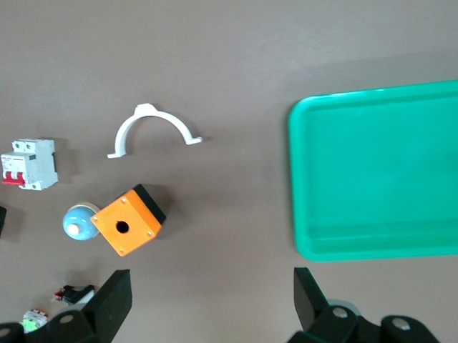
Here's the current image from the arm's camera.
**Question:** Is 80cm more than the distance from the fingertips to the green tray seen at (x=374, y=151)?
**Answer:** yes

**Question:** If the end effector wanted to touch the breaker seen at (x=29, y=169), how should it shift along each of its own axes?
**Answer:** left by 28.9cm / up by 3.5cm / forward by 25.7cm

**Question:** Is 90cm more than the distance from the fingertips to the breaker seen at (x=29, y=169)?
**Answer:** yes

